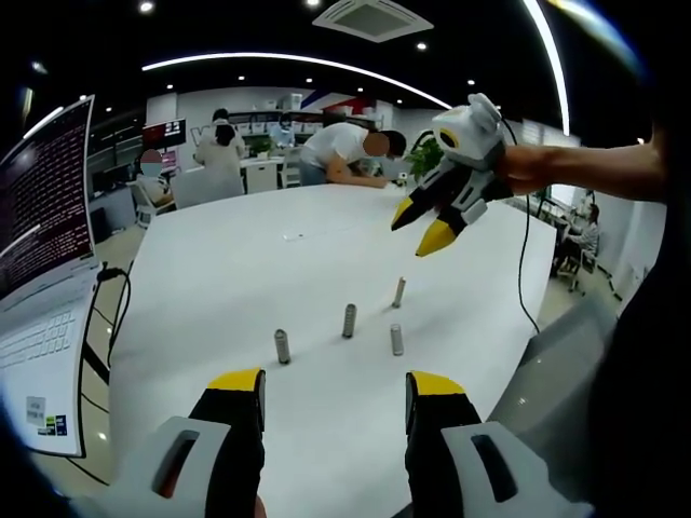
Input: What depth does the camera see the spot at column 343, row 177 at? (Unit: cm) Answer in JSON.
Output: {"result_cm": 128.2}
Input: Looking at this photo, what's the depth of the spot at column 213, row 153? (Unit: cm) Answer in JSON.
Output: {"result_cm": 188.6}
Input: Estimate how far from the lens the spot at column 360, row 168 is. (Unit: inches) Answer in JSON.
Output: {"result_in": 53.8}
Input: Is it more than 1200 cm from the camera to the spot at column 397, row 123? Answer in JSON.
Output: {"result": false}
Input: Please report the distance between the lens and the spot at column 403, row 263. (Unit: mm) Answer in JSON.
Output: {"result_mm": 519}
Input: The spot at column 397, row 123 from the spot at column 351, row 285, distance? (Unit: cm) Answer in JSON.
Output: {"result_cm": 748.7}
